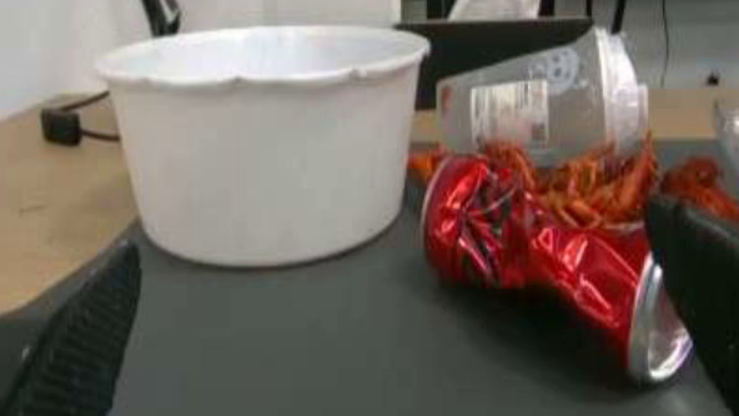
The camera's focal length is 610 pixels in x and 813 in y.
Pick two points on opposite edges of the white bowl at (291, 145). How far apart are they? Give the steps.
Physical size: about 17.8 cm
Edge pixels: (124, 149), (409, 143)
Apparent size = sqrt((409 - 124)^2 + (149 - 143)^2) = 285 px
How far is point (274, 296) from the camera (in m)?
0.33
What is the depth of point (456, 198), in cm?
31.6
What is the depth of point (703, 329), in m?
0.10
